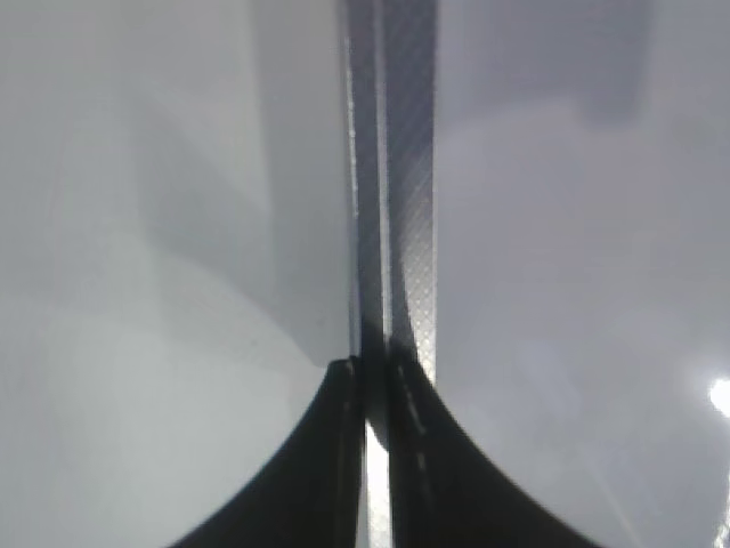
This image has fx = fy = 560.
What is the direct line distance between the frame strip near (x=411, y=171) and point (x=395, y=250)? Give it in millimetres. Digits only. 16
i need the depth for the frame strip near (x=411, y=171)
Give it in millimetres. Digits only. 104
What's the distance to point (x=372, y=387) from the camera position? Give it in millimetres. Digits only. 120
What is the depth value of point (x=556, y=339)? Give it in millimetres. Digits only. 118
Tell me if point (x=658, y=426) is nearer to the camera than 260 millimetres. yes
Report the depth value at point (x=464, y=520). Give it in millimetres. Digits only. 66
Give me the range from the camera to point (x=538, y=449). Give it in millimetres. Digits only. 128
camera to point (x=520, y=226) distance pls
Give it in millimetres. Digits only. 109
